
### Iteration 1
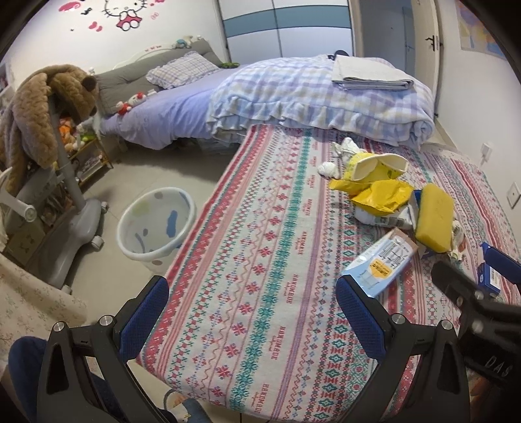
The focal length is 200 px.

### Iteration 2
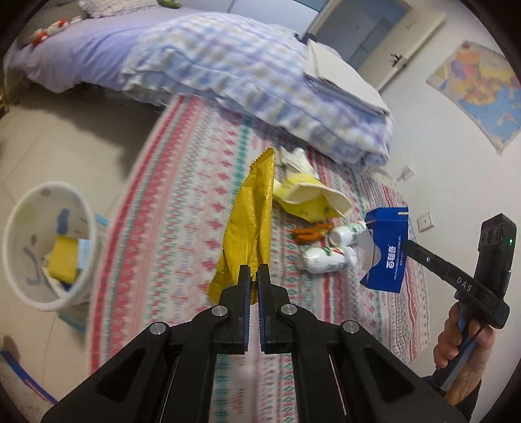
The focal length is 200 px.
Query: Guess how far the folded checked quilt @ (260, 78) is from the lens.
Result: approximately 29.9 cm
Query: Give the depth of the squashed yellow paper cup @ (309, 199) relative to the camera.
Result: approximately 28.1 cm
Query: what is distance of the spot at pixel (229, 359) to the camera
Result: approximately 17.3 cm
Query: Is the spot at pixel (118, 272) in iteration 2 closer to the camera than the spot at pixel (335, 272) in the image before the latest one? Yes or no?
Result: yes
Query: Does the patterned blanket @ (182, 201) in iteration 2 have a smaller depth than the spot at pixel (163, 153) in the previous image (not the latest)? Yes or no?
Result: yes
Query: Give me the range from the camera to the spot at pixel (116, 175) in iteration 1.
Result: approximately 111.3 cm
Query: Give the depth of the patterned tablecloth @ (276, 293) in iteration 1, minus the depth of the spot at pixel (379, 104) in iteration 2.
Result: -9.8 cm
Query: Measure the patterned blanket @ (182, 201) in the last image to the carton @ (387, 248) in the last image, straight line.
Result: approximately 27.5 cm
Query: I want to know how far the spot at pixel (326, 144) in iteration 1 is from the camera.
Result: approximately 40.7 cm
